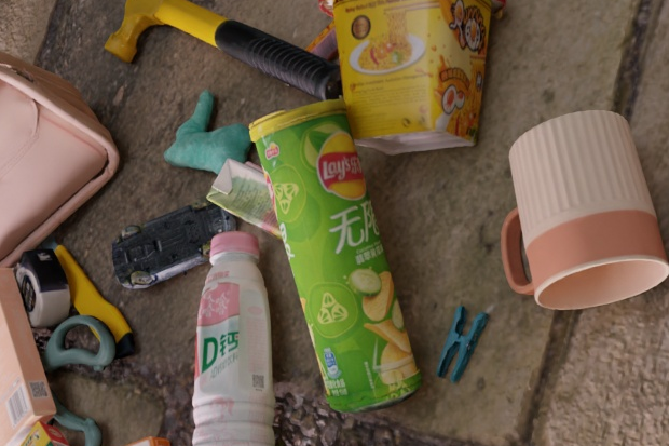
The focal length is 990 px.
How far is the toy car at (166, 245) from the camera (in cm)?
87.3
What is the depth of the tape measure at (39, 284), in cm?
94.4
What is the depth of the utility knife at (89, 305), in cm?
94.7
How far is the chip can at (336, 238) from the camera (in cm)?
71.0
